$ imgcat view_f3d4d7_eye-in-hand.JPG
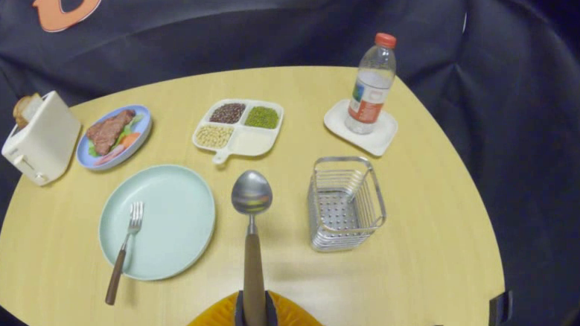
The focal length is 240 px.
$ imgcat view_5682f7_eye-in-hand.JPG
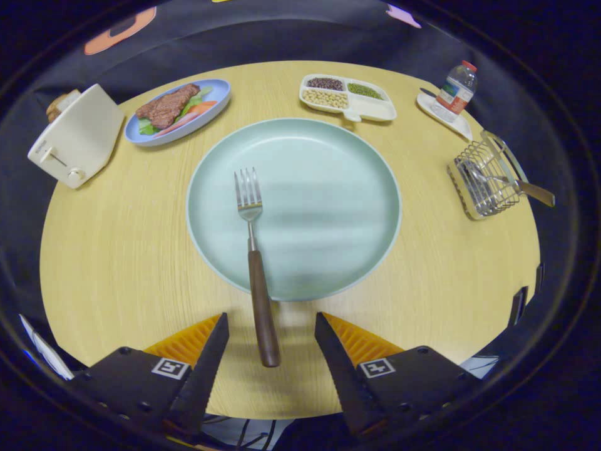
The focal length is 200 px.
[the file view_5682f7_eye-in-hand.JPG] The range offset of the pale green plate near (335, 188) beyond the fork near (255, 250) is 4.6 cm.
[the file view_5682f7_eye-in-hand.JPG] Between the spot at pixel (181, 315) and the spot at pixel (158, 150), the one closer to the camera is the spot at pixel (181, 315).
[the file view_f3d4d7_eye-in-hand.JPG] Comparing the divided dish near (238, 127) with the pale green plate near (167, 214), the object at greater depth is the divided dish.
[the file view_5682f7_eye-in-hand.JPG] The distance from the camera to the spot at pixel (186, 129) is 21.2 cm.
